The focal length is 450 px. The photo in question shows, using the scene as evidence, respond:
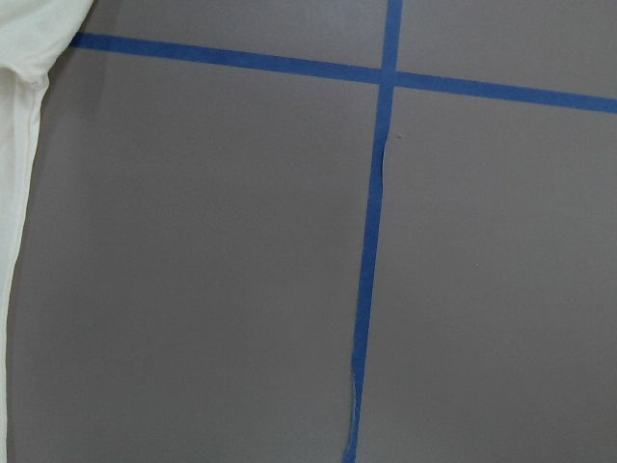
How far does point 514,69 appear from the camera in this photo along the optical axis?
1.000 feet

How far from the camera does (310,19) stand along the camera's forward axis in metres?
0.29

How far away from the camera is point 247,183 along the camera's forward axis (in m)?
0.29

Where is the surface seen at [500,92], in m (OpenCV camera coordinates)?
(0.130, -0.094, 0.304)

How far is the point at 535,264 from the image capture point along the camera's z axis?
0.31 m

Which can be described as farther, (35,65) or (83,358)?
(83,358)

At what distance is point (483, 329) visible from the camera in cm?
30.8

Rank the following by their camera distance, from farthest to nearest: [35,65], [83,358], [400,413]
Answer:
[400,413]
[83,358]
[35,65]

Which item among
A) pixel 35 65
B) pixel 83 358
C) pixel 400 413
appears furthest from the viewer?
pixel 400 413

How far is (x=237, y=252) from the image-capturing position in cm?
29.0

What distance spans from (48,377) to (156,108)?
0.18m

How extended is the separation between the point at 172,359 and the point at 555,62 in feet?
1.07

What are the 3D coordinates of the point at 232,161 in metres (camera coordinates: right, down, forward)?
(-0.050, -0.044, 0.287)

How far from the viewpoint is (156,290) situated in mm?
285

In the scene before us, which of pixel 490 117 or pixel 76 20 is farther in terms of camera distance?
pixel 490 117

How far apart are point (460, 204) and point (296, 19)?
16.3 centimetres

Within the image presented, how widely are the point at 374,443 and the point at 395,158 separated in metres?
0.19

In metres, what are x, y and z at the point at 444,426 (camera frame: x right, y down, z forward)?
(0.093, 0.136, 0.308)

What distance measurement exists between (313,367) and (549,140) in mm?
225

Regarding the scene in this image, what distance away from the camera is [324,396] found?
29.9cm

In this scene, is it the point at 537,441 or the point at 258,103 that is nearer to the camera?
the point at 258,103

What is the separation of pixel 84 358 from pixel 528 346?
298mm

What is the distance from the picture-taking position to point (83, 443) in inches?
11.15
